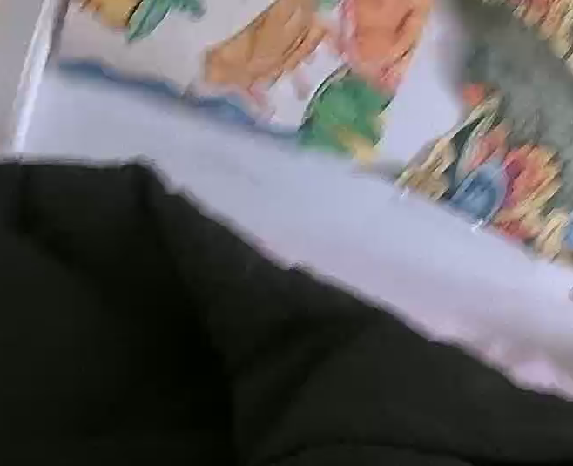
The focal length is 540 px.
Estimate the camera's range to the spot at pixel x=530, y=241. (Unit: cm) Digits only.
46.8
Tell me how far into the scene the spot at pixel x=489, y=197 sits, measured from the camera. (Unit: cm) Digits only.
44.8
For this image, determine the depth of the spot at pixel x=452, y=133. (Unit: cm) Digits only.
42.3
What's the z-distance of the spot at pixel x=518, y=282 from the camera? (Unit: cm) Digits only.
48.0
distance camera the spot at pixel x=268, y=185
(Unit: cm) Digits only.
41.5
